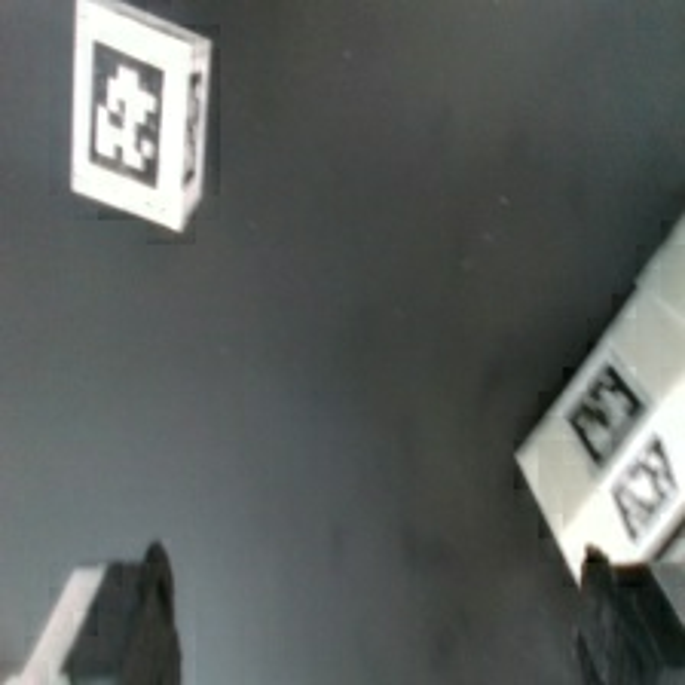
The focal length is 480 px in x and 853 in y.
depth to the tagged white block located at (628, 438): 16.7 centimetres
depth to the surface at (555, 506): 17.8 centimetres
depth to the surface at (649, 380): 16.9 centimetres
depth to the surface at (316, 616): 20.9 centimetres
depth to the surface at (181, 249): 17.6 centimetres
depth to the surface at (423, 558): 20.8 centimetres
